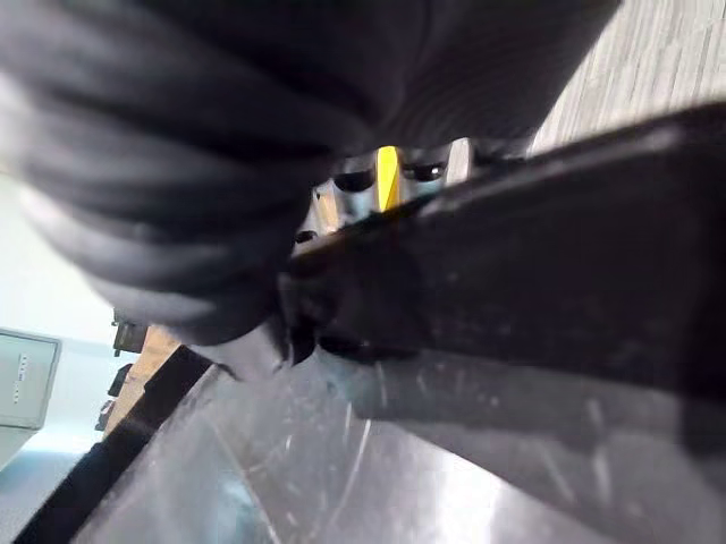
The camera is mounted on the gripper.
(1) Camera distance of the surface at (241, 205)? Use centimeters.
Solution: 6.0 centimeters
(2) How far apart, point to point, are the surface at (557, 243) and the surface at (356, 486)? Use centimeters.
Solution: 8.4 centimeters
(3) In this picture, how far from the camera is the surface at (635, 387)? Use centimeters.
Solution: 7.6 centimeters
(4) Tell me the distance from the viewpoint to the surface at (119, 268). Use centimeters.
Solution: 6.0 centimeters
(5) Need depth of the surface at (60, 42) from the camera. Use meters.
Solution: 0.039 meters
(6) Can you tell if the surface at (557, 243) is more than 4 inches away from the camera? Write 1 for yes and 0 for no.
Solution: 0
